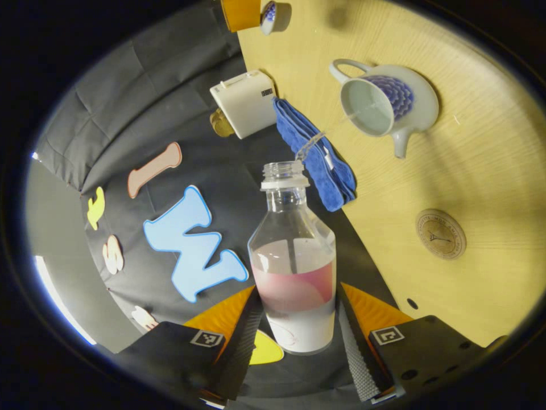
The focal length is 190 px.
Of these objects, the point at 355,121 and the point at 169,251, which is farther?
the point at 169,251

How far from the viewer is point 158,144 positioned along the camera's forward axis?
660 mm

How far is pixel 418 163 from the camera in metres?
0.173

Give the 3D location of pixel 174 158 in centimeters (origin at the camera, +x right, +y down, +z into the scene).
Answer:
(-39.4, -20.9, 62.6)

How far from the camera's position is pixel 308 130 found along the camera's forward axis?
1.347ft

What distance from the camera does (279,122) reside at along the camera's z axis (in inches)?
20.07

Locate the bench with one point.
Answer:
[497,171]

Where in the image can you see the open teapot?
(384, 105)

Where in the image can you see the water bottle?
[293, 267]

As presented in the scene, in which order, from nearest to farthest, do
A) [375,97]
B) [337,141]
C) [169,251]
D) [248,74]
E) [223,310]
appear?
1. [223,310]
2. [375,97]
3. [337,141]
4. [248,74]
5. [169,251]

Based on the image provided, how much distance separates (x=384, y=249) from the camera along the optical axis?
1.327 ft

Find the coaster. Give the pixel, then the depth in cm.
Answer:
(441,234), 18.1 cm

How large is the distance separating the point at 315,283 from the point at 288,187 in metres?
0.069

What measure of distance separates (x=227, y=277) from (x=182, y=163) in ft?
1.620

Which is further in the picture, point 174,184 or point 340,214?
point 174,184

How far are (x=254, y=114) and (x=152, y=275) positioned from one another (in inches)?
30.74

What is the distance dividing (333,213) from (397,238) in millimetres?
243

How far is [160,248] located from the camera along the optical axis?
1.889ft

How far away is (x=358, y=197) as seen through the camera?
0.403m

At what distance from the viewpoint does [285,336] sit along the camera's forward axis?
0.111m

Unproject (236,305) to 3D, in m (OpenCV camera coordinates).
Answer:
(-0.026, 0.076, 0.104)
